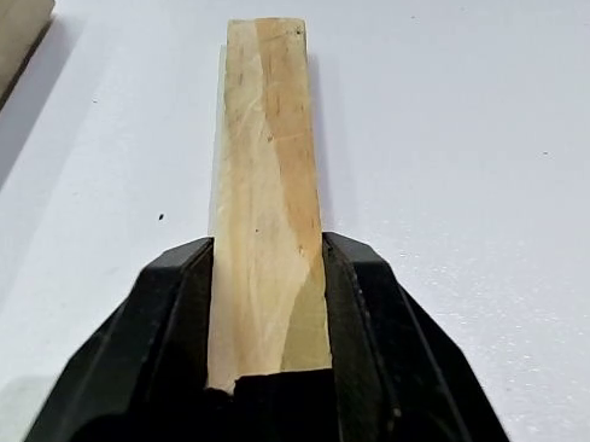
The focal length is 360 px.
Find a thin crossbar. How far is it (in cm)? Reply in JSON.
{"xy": [267, 124], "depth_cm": 11.3}
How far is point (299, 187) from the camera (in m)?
0.10
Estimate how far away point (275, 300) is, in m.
0.09
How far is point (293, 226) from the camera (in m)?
0.10
